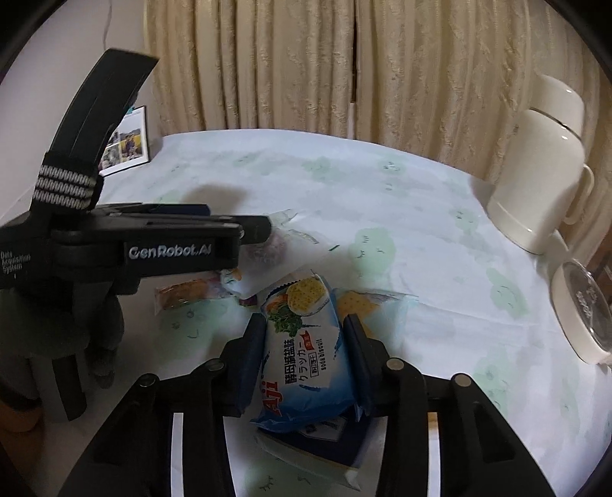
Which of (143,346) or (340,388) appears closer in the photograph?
(340,388)

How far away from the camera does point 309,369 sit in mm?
89

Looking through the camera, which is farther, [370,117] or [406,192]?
[370,117]

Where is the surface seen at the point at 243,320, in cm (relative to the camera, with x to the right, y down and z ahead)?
(-4.3, 4.2, 15.7)

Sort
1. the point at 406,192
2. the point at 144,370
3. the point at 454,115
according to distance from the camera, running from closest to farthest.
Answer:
the point at 144,370 < the point at 406,192 < the point at 454,115

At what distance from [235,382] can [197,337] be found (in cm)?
9.1

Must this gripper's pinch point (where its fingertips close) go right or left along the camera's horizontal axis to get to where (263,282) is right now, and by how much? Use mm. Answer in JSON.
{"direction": "left", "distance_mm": 30}

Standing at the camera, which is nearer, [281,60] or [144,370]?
[144,370]

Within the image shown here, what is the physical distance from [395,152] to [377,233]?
21.4cm

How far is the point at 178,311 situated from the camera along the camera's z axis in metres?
0.16

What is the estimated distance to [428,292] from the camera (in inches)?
6.82

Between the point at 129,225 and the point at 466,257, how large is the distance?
0.881 ft

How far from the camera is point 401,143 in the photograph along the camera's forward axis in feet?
2.27

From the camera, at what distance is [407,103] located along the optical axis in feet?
1.95

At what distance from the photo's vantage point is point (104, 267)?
61 mm

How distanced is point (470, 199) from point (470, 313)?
0.763 feet

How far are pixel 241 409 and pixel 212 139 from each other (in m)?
0.51

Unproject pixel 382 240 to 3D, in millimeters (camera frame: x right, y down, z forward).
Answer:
(76, -19, 219)

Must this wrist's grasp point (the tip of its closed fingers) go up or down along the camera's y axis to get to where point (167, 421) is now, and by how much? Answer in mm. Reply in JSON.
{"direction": "down", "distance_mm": 19}

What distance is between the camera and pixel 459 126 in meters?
0.56

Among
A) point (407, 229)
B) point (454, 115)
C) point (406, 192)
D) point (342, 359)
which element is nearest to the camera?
point (342, 359)

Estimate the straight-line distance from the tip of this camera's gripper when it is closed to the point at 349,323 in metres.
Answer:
0.03

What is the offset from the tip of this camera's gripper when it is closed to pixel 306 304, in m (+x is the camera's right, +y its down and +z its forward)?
(0.000, -0.014, -0.010)

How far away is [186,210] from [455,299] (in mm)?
241

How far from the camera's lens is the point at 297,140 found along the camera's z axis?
38.2 cm

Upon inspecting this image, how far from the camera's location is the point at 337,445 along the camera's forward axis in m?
0.08

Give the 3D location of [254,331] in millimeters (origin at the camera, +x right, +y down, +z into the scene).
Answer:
(-22, 31, 99)
